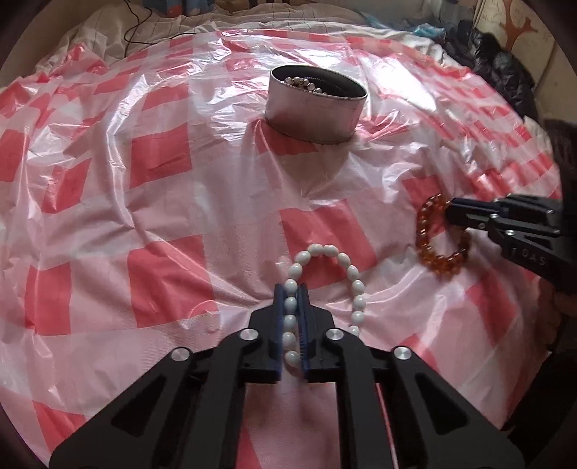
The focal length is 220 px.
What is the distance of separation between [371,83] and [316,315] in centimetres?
36.1

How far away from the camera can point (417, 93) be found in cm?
27.7

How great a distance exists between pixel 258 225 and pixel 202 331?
2.91 inches

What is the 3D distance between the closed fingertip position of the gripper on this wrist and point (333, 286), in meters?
0.029

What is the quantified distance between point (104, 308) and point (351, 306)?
155mm

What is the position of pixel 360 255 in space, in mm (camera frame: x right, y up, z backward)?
(50, -14, -144)

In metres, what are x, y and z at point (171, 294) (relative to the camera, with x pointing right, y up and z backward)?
(-0.064, -0.033, -0.109)

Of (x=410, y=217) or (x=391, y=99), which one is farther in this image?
(x=391, y=99)

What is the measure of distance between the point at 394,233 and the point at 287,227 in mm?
81

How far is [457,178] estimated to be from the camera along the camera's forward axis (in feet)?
0.588

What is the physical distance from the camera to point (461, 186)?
0.579 feet

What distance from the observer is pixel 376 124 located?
21.4 centimetres

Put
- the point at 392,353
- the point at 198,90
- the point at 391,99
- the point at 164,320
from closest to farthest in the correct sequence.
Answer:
1. the point at 392,353
2. the point at 164,320
3. the point at 198,90
4. the point at 391,99

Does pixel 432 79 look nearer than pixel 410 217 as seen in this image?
No

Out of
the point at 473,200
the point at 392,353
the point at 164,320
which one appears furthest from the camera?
the point at 473,200

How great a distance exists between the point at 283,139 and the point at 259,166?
1.74 inches

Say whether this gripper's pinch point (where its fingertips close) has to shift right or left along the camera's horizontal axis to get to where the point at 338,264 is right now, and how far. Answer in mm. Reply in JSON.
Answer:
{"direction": "right", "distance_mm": 33}

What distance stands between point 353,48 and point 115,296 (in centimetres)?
63.8

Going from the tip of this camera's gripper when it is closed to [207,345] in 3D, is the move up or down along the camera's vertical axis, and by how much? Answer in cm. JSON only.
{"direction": "down", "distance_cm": 2.2}

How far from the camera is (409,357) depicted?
0.201ft

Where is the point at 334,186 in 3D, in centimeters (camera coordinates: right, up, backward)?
(3.7, 3.7, -16.7)

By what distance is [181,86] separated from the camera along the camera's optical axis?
20.7 centimetres

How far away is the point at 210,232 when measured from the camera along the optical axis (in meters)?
0.136

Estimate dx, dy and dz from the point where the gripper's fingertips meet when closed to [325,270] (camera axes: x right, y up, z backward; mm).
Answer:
(24, 13, -5)

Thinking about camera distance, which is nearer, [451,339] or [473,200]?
[451,339]

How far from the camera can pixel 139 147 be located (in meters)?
0.153

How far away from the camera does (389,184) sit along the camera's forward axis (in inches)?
6.69
